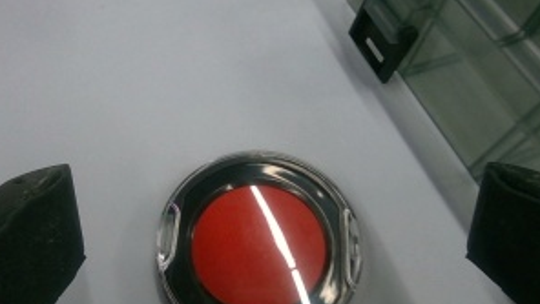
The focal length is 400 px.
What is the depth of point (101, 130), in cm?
14.4
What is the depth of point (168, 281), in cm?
11.2
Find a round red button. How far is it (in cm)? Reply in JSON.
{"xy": [258, 233], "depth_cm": 12.0}
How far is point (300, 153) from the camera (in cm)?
14.1
